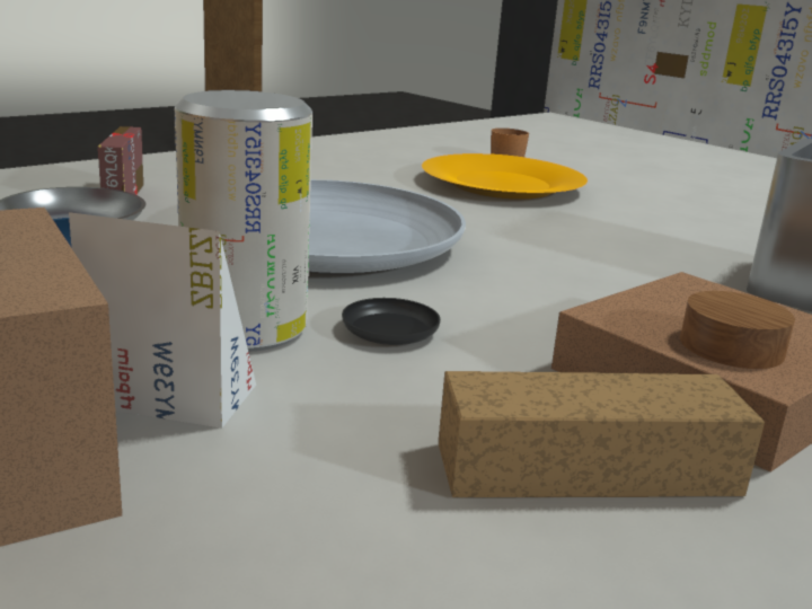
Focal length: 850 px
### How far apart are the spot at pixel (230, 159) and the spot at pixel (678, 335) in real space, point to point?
around 22.7cm

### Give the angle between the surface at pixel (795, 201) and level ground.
around 90°

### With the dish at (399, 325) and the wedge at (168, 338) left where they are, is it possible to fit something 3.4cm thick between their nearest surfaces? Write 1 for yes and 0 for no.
1

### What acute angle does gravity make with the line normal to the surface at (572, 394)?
around 0°

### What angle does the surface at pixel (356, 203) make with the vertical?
around 62°

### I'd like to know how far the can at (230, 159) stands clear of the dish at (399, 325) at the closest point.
around 1.9cm

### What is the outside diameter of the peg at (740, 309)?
around 4.7cm

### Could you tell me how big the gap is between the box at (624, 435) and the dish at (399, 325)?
around 9.1cm

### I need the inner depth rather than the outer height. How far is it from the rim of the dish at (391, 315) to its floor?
around 0.7cm

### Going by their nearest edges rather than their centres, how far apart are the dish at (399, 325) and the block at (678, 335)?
around 6.3cm

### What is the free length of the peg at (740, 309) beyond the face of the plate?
around 1.9cm

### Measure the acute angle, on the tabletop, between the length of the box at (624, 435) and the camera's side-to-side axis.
around 6°

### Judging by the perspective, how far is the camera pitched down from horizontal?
around 22°

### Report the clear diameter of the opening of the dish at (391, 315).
around 5.2cm

